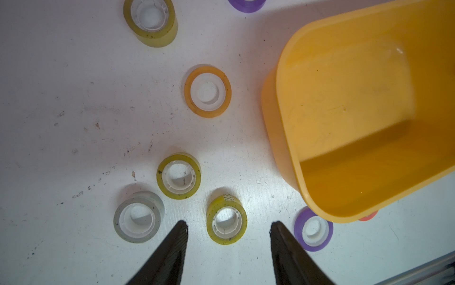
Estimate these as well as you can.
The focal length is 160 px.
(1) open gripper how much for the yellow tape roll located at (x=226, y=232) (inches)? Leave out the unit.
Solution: 1.8
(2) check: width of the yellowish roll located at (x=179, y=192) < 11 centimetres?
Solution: Yes
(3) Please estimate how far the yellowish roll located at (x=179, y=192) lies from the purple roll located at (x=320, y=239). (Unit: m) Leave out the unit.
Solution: 0.198
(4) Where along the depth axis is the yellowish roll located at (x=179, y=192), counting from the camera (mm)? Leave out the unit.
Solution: 175
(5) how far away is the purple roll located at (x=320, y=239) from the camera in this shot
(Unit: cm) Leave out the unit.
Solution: 21.7
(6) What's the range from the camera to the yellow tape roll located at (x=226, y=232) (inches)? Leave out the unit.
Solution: 7.5
